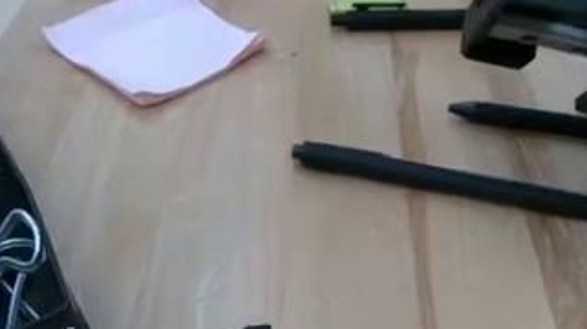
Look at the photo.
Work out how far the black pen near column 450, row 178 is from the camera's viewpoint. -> 23.3 cm.
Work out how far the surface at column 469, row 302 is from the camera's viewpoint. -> 19.5 cm.
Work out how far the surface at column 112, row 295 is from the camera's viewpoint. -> 20.2 cm.
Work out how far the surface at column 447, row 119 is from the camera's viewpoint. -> 27.0 cm.
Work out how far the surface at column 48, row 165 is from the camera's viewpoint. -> 24.9 cm.
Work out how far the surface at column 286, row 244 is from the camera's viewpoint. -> 21.7 cm.
